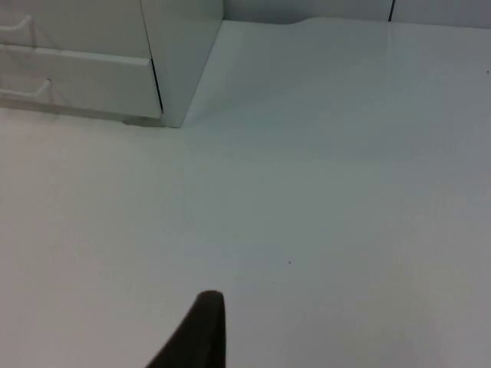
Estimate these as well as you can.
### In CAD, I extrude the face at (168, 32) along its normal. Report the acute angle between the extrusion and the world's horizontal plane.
1 degree

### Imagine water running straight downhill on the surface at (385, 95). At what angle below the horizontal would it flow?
0 degrees

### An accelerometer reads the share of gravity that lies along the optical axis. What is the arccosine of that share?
42 degrees

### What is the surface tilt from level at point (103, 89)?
88 degrees

